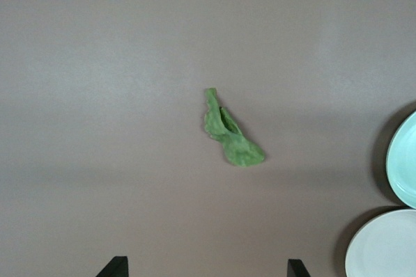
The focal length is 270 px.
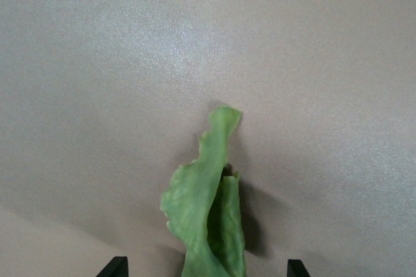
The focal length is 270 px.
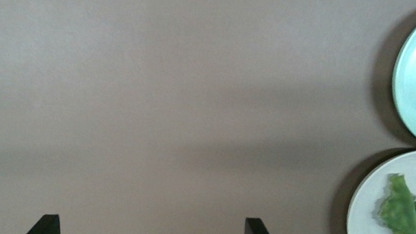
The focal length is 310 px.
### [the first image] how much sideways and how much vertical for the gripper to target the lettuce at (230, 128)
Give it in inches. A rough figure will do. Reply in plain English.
Slide 1 in right and 4 in up.

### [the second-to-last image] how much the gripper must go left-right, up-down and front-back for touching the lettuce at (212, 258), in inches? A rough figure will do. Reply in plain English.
0 in right, 1 in up and 1 in back from the fingertips.

